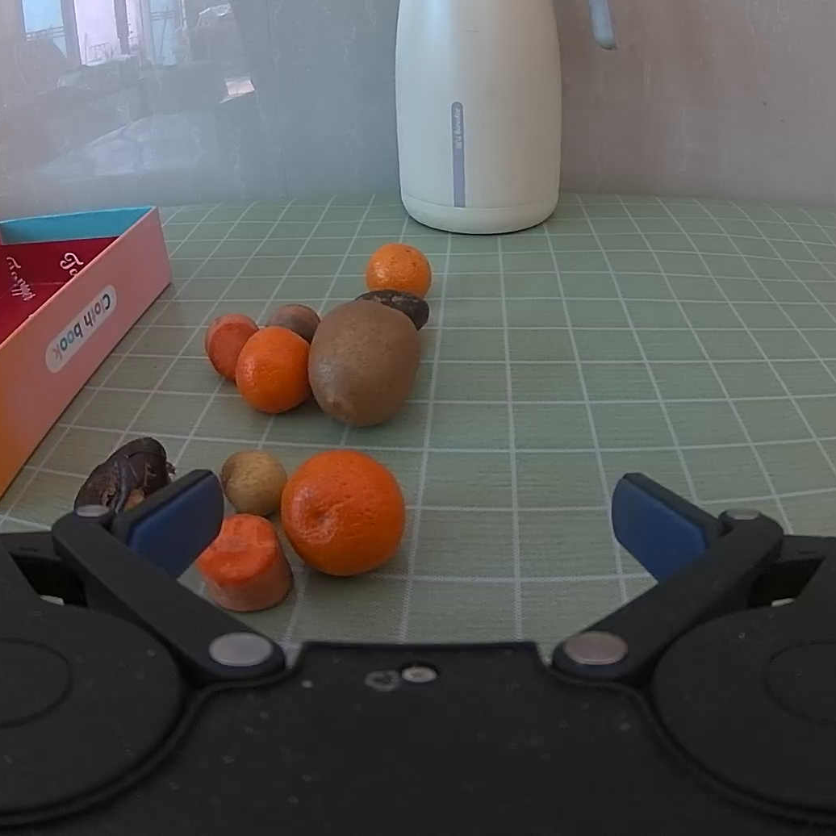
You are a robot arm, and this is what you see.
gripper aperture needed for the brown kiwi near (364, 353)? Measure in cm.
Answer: Approximately 4.5 cm.
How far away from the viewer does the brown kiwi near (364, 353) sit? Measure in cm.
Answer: Approximately 24.1 cm.
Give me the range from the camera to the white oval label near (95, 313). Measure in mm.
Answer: Approximately 300 mm.
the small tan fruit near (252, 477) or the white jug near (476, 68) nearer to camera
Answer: The small tan fruit.
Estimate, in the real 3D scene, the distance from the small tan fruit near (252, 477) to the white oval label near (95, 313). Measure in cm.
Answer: Approximately 16.6 cm.
